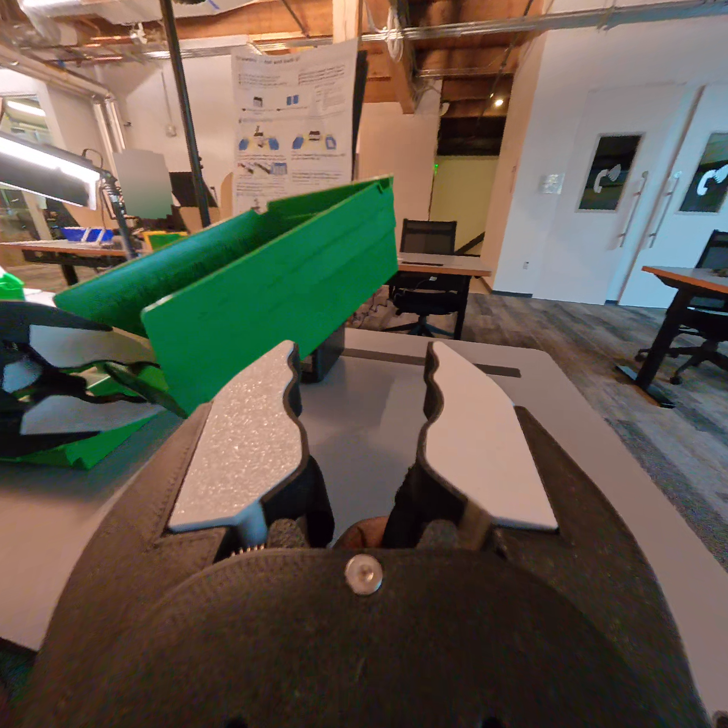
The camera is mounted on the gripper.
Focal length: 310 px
The spot at pixel x=181, y=144 is how far from the camera (centimetres)? 469.4 cm
Relative to the camera, is the spot at pixel x=252, y=402 farther off than the spot at pixel x=213, y=109? (Y/N) N
Using depth, how far is the spot at pixel x=181, y=614 from the spot at pixel x=587, y=468 (centimetres)? 49.2 cm
Find the distance between the spot at pixel x=181, y=144 and the spot at pixel x=384, y=193. Answer in centimetres. 613.7 cm
how far between the spot at pixel x=213, y=109 and the spot at pixel x=252, y=402
Answer in centimetres. 599.8 cm
What's nearer the camera in this picture, the spot at pixel x=163, y=518 or the spot at pixel x=587, y=468? the spot at pixel x=163, y=518
If I'm looking through this camera, how far away is the spot at pixel x=384, y=193 (centimetres)? 29.2 cm
What depth would a depth sensor at the camera report for the spot at pixel x=181, y=614 (centimetres)? 4.5 cm
